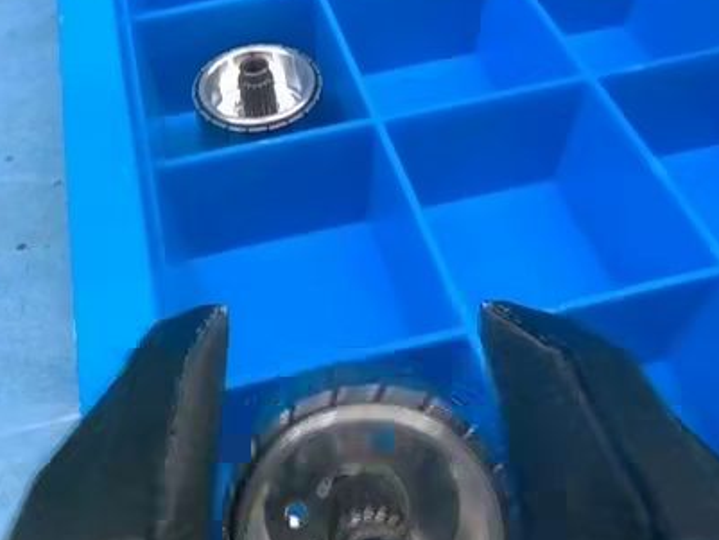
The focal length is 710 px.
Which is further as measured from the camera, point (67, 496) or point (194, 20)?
point (194, 20)

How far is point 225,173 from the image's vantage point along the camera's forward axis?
16.2 centimetres

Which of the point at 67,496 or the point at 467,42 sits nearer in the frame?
the point at 67,496

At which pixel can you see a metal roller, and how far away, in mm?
(366, 531), 88 mm

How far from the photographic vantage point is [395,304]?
16.9cm

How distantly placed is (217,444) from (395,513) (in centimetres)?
2.5

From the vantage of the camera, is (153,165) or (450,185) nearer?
(153,165)

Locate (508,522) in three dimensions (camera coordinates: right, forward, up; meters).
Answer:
(0.018, 0.090, -0.032)

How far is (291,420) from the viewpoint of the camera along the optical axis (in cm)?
9.3

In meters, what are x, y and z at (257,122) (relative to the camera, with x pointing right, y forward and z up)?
(-0.027, 0.184, 0.039)

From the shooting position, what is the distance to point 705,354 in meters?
0.148

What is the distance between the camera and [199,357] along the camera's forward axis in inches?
3.52

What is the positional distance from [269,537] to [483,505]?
0.028 meters

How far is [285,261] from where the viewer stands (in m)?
0.177

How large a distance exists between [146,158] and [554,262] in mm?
99

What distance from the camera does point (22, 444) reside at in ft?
0.504

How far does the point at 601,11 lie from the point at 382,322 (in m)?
0.129

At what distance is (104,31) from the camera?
15.8 centimetres
